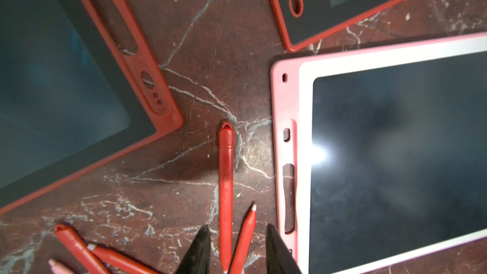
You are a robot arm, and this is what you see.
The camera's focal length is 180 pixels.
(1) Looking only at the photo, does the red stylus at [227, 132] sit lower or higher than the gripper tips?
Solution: higher
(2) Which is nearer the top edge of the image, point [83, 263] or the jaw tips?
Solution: the jaw tips
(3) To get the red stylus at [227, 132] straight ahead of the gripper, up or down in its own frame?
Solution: up
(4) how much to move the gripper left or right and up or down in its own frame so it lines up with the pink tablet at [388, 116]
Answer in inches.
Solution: right 4.1 in / up 1.5 in
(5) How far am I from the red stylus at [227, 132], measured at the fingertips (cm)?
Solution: 5.0 cm
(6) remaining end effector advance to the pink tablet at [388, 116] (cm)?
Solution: 5.3 cm
